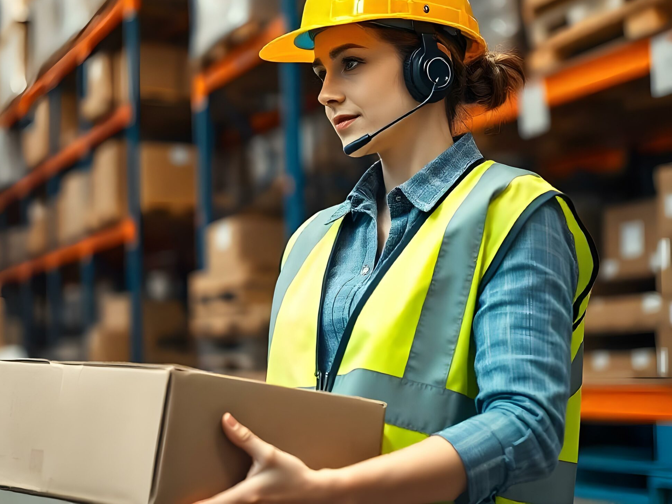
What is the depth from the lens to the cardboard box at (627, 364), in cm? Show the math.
Edges: (582, 379), (671, 376)
True size parallel to the image plane ≈ 30.2 cm
Size in pixels = √((671 − 582)² + (379 − 376)²) = 89 px
Focal length ≈ 840 px
Distance from the camera = focal length × true size ÷ size in pixels = 840 × 30.2 ÷ 89 = 285.0 cm
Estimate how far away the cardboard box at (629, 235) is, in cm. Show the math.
Edges: (629, 202), (629, 278)
True size parallel to the image plane ≈ 26.6 cm
Size in pixels = 278 − 202 = 76 px
Distance from the camera = focal length × true size ÷ size in pixels = 840 × 26.6 ÷ 76 = 294.0 cm
